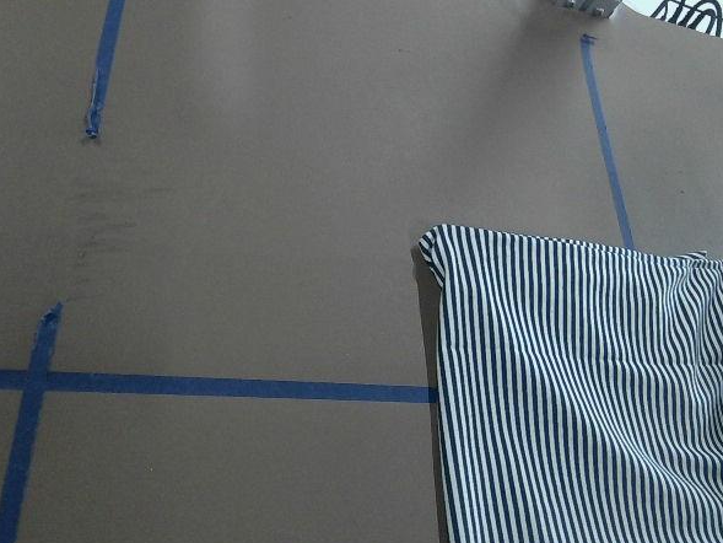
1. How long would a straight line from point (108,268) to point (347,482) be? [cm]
18.0
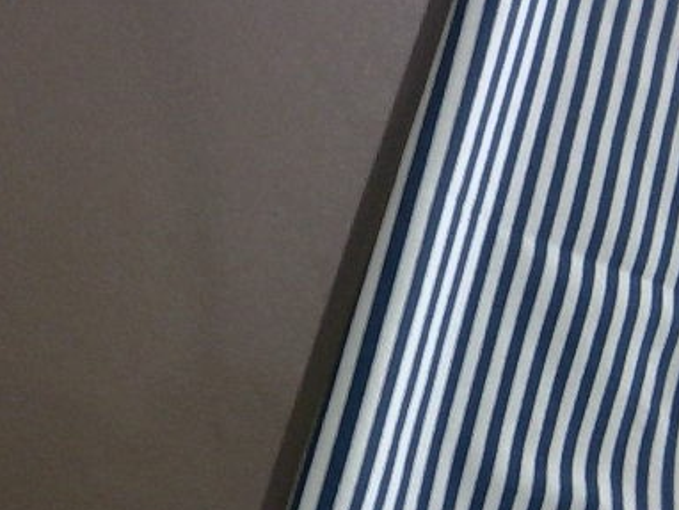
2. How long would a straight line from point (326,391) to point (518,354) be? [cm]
4.2
